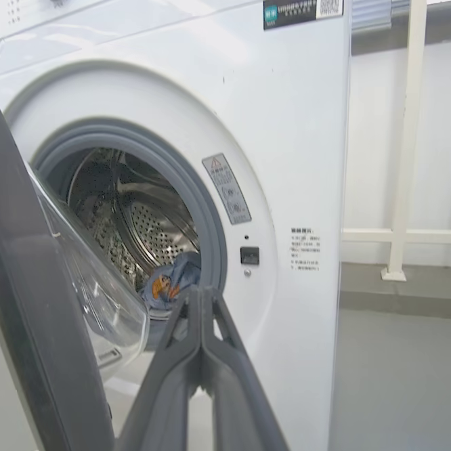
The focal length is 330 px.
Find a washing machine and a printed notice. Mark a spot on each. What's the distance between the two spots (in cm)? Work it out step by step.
Washing machine: pixel (170, 99), depth ≈ 34.5 cm
Printed notice: pixel (303, 235), depth ≈ 32.6 cm
Difference in the image plane ≈ 19.4 cm
Depth difference = 34.5 - 32.6 = 1.9 cm
Straight-line distance = sqrt(difference in the image plane^2 + depth difference^2) = sqrt(19.4^2 + 1.9^2) = 19.5 cm
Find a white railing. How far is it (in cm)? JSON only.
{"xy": [399, 235], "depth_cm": 99.4}
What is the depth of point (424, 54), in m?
0.853
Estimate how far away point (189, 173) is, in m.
0.370
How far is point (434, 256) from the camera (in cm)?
109.4
